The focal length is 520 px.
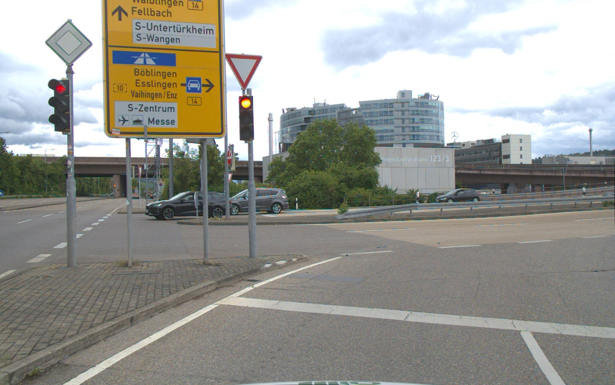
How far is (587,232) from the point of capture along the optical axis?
1807 centimetres

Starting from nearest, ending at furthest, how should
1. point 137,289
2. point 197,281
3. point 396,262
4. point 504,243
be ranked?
point 137,289 → point 197,281 → point 396,262 → point 504,243

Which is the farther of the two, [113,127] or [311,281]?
[113,127]

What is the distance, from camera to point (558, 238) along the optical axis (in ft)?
53.1

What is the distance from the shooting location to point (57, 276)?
839 centimetres

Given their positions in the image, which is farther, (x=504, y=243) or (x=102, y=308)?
(x=504, y=243)

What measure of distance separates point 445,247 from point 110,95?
914 cm

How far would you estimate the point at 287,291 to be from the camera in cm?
763

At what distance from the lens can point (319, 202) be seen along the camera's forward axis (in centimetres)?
5145

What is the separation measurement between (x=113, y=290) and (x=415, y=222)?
60.6 feet

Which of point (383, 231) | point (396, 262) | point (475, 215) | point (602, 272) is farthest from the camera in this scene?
point (475, 215)

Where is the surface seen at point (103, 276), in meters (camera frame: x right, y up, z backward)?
(-3.48, -1.38, -8.63)

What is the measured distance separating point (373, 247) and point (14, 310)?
31.6ft

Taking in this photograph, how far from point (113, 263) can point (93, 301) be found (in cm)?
419

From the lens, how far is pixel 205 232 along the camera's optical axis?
19405 millimetres

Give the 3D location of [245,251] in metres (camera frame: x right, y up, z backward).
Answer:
(-1.75, -1.55, -13.48)

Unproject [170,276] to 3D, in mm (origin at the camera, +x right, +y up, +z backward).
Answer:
(-2442, -1426, -8909)

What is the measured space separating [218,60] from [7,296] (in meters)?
5.59

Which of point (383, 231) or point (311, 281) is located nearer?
point (311, 281)

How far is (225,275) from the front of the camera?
8.53 m

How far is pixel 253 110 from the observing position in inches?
428

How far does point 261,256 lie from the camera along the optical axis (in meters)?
11.8

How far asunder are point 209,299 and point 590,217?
23813mm
